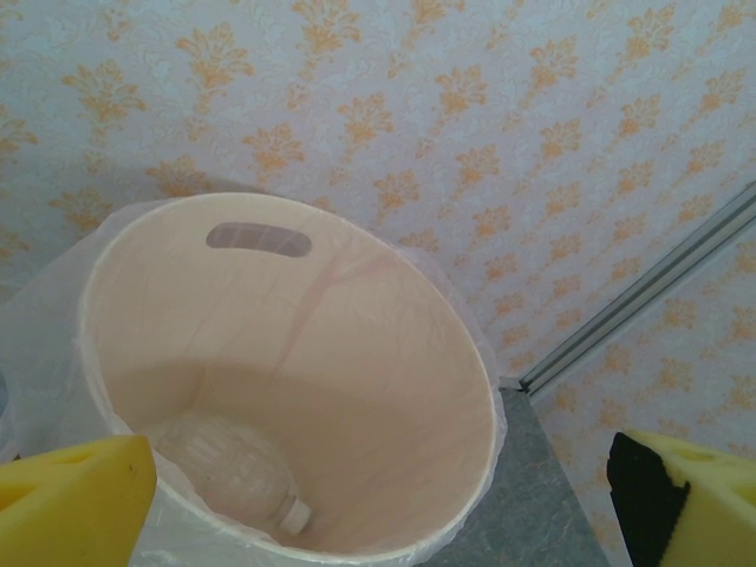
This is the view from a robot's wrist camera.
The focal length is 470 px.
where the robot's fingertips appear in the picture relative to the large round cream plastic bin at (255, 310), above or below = below
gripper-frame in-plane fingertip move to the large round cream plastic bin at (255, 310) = 11.5 centimetres to the left; 13.8 centimetres down
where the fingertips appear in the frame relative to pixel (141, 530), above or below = above
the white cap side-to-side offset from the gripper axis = 8.1 centimetres to the left
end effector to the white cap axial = 24.3 centimetres
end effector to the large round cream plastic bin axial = 30.9 centimetres
